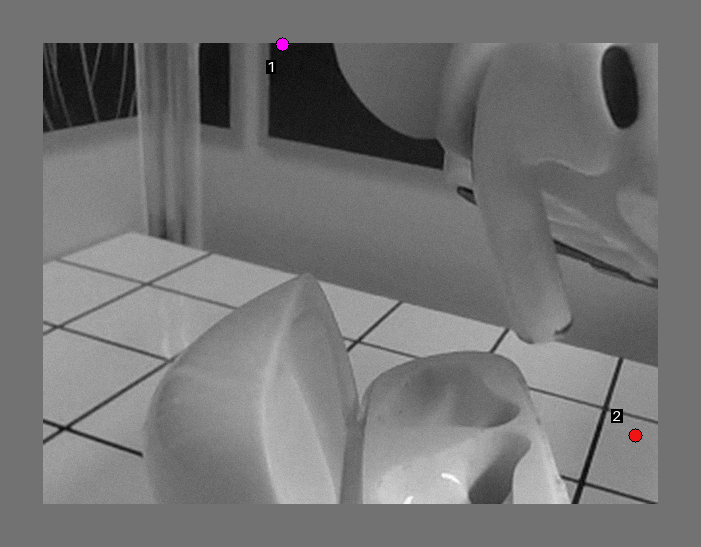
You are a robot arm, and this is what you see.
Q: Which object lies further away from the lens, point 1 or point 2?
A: Point 1
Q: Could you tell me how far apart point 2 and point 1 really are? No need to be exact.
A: About 48 centimeters
